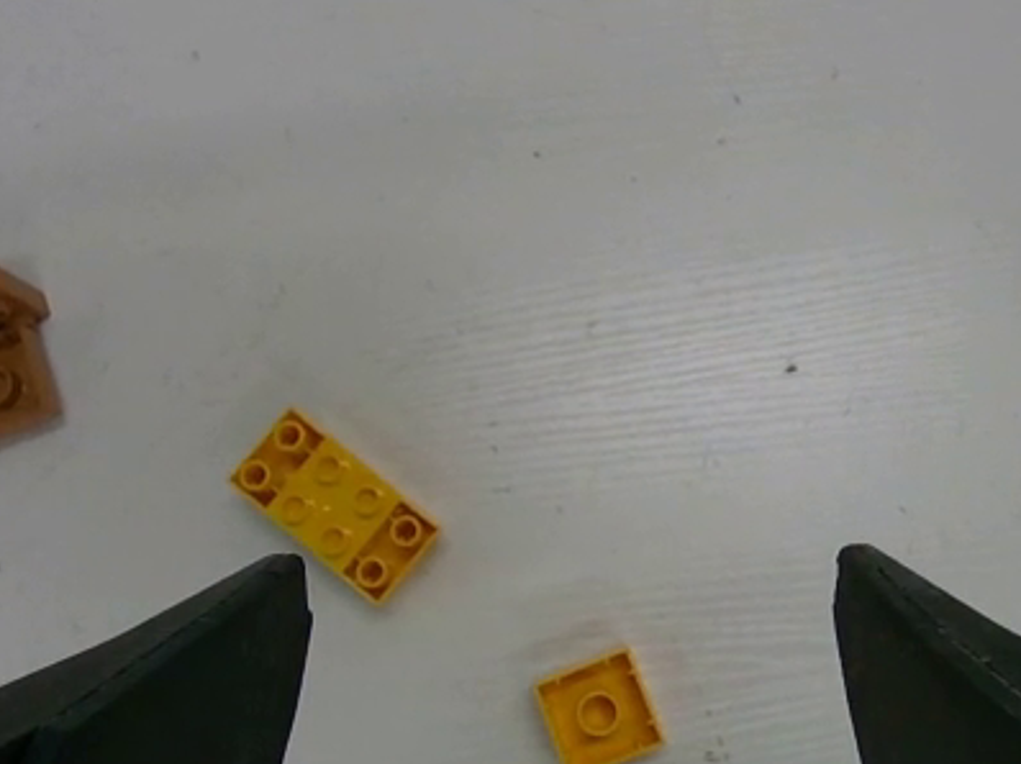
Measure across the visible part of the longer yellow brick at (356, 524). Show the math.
Physical span ≈ 6.3 cm
Opposite edges: (260, 443), (411, 571)
Apparent span = √((411 - 260)² + (571 - 443)²) = 198 px
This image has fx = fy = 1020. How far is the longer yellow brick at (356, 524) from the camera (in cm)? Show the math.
Distance = focal length · physical span / apparent span = 1020 · 6.3 / 198 = 32.5 cm
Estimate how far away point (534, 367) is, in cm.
34.4
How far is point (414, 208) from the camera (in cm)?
35.1
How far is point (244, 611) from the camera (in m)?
0.123
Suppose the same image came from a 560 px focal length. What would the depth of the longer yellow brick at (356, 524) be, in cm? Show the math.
Distance = focal length · physical span / apparent span = 560 · 6.3 / 198 = 17.8 cm
